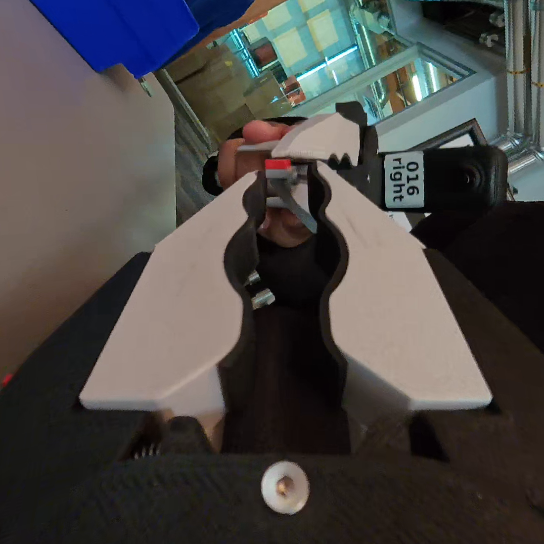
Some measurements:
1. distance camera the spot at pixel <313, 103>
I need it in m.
3.912
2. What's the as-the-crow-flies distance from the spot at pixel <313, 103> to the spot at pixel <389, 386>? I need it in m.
4.269
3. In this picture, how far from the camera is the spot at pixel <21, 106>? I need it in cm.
22.4
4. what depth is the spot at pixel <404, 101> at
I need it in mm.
4365
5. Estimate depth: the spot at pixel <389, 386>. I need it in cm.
6.9
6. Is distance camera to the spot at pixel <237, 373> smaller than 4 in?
Yes.
